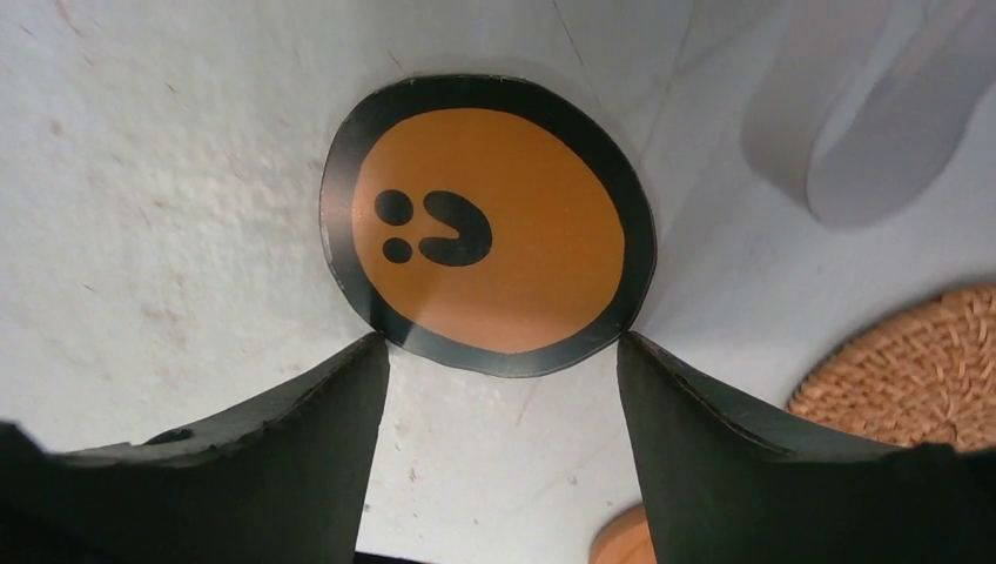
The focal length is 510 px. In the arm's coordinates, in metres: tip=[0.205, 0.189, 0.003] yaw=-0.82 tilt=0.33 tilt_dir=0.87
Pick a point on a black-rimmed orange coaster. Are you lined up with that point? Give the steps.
Black-rimmed orange coaster: at (489, 234)
Going straight down, the gripper lands at: (499, 343)
Error right in the picture ≈ -0.002 m
Error up in the picture ≈ 0.037 m
Picture right, in the arm's axes = (cos(yaw), sin(yaw)) = (cos(-0.82), sin(-0.82)) = (0.682, -0.731)
Picture up, in the arm's axes = (-sin(yaw), cos(yaw)) = (0.731, 0.682)
Move = error right · picture right + error up · picture up = -0.002 · (0.682, -0.731) + 0.037 · (0.731, 0.682) = (0.026, 0.027) m
New position = tip + move = (0.205, 0.189) + (0.026, 0.027) = (0.231, 0.216) m
Distance to move = √(0.026² + 0.027²) = 0.037 m
Lined up (within 0.02 m)? 0.037 ≥ 0.02, so no
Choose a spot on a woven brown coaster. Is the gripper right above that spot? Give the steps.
Woven brown coaster: at (901, 390)
Going straight down, the gripper lands at: (499, 343)
Error right in the picture ≈ 0.123 m
Error up in the picture ≈ -0.016 m
Picture right, in the arm's axes = (cos(yaw), sin(yaw)) = (cos(-0.82), sin(-0.82)) = (0.682, -0.731)
Picture up, in the arm's axes = (-sin(yaw), cos(yaw)) = (0.731, 0.682)
Move = error right · picture right + error up · picture up = 0.123 · (0.682, -0.731) + (-0.016) · (0.731, 0.682) = (0.072, -0.101) m
New position = tip + move = (0.205, 0.189) + (0.072, -0.101) = (0.277, 0.088) m
Distance to move = √(0.072² + (-0.101)²) = 0.124 m
Lined up (within 0.02 m)? 0.124 ≥ 0.02, so no
